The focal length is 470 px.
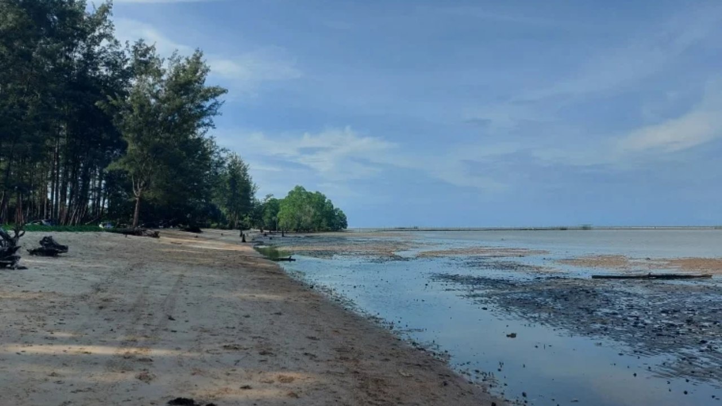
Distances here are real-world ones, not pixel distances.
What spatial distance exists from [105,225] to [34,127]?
66.8ft

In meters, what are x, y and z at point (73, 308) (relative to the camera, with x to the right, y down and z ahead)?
(-6.48, 2.37, 10.64)

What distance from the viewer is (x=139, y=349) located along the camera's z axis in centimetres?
815

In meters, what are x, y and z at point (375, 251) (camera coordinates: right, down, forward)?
(1.86, 6.06, 58.62)

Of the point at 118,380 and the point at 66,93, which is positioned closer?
the point at 118,380

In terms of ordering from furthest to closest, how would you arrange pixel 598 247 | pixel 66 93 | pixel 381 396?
pixel 598 247, pixel 66 93, pixel 381 396

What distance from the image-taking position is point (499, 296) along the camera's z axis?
22234 mm

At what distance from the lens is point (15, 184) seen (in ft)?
122

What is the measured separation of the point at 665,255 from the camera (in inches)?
2153

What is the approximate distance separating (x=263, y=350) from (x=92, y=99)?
153 feet

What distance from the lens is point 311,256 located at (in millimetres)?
46125

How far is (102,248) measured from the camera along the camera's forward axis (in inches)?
1024

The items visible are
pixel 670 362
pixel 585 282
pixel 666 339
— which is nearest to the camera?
pixel 670 362

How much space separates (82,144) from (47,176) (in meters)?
5.36

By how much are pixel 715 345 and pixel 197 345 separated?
13.4 metres

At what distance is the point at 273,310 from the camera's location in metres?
14.4

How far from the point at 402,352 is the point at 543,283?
18.3 m

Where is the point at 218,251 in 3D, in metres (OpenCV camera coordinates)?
(-11.46, 3.93, 37.97)

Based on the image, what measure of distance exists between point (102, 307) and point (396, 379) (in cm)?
722

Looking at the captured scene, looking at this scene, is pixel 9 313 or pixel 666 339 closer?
pixel 9 313

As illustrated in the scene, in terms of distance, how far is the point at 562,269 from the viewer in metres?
36.8

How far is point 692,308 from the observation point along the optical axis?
18.9m
